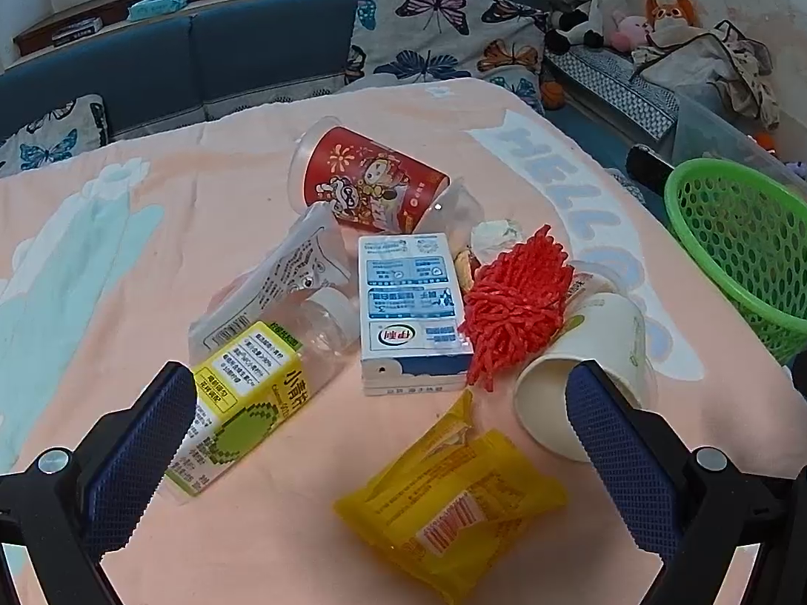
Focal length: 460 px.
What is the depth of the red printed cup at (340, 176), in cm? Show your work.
Real size ≈ 11.3 cm
Endpoints: (295, 153), (421, 217)
Apparent size = √((421 − 295)² + (217 − 153)²) = 141 px
Distance from the camera = focal length × real size ÷ apparent size = 460 × 11.3 ÷ 141 = 36.9 cm
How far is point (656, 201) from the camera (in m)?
0.873
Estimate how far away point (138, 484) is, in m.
0.072
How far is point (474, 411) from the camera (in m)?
0.257
